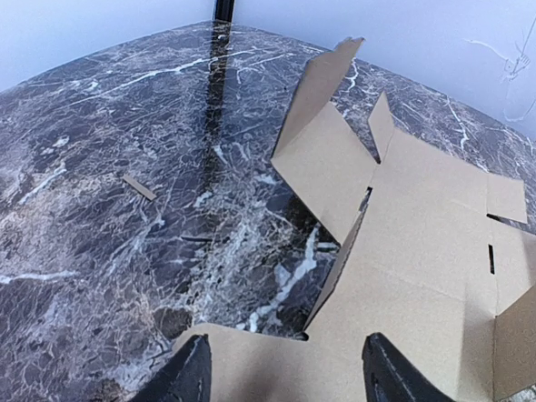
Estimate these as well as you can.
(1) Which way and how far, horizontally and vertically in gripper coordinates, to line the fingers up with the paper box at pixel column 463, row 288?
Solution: right 4.3 inches, down 1.5 inches
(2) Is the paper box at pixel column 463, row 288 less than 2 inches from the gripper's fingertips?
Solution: no
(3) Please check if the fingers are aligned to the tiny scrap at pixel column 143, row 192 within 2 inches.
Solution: no
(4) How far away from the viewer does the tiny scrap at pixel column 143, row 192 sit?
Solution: 7.0 inches
